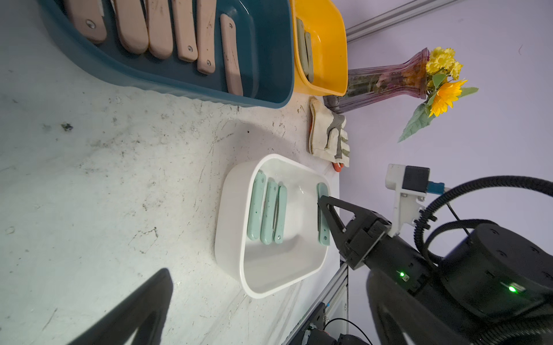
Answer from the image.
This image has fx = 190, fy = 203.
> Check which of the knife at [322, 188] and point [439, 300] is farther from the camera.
The knife at [322, 188] is the farther one.
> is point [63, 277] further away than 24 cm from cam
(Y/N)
N.
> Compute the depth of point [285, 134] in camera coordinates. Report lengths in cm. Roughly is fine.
Roughly 38 cm.
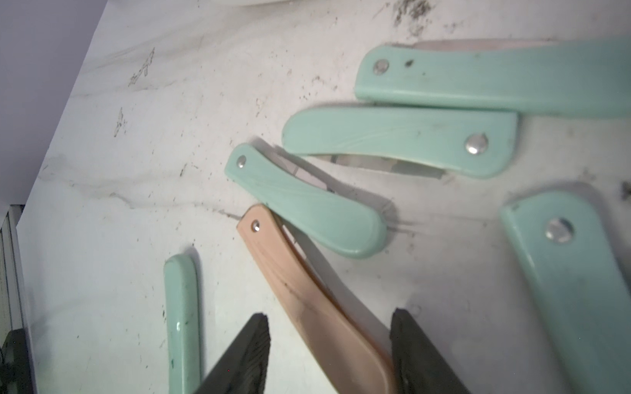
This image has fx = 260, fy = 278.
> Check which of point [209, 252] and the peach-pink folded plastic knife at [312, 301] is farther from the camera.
Point [209, 252] is the farther one.
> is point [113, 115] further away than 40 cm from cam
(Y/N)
N.
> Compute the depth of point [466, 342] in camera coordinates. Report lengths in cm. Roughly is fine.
Roughly 9 cm.
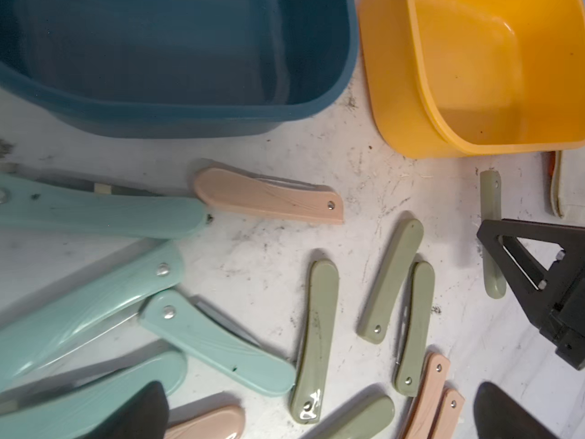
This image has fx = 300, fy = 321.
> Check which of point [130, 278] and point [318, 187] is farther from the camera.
Point [318, 187] is the farther one.
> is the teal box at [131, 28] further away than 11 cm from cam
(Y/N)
Y.
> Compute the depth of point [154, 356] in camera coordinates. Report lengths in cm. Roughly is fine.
Roughly 17 cm.
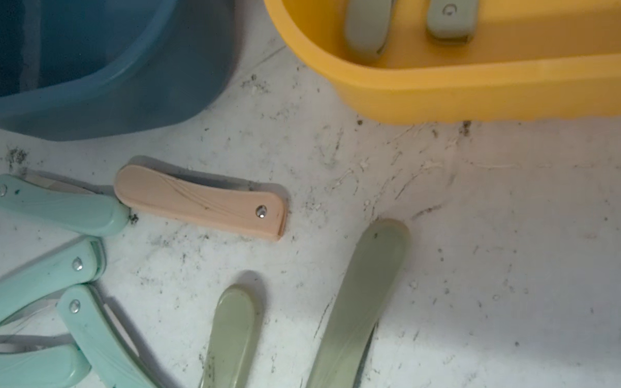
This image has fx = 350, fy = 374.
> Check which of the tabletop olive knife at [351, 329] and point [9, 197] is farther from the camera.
Point [9, 197] is the farther one.
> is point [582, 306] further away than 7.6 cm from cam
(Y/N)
Y.
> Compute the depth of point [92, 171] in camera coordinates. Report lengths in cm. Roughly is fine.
Roughly 22 cm.
